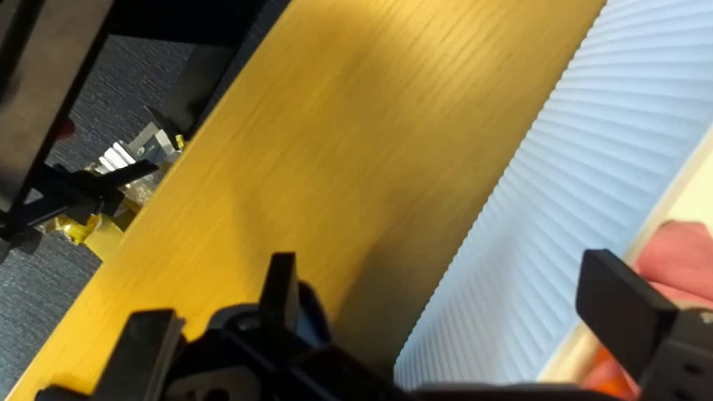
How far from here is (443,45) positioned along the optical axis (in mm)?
307

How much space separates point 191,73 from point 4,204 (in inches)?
31.26

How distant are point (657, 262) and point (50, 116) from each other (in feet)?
1.24

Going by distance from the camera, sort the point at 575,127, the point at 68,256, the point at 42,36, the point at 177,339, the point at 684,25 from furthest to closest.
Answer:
the point at 68,256 → the point at 42,36 → the point at 575,127 → the point at 684,25 → the point at 177,339

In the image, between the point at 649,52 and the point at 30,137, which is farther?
the point at 30,137

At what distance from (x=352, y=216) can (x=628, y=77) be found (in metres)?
0.17

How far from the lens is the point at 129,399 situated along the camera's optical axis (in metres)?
0.09

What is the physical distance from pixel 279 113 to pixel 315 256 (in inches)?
3.75

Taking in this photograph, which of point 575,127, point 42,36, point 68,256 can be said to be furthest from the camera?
point 68,256

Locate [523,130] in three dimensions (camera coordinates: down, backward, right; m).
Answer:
(-0.042, -0.318, 0.101)

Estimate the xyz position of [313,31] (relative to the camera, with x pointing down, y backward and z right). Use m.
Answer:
(-0.098, -0.306, -0.025)

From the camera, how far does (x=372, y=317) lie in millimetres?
351

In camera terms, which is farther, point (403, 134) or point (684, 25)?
point (403, 134)

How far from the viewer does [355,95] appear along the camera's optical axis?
31.5 cm

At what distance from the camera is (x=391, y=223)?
13.18 inches

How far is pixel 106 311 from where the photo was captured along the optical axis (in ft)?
1.17

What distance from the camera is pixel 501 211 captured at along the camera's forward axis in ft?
0.98

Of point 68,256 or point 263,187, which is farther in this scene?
point 68,256

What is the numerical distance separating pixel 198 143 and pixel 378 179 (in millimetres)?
115

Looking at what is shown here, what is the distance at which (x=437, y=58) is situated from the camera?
0.31m

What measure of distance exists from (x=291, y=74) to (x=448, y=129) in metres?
0.10

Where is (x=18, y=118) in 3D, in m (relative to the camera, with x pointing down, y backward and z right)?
(-0.052, -0.328, -0.214)

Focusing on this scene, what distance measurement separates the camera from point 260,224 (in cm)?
33.7
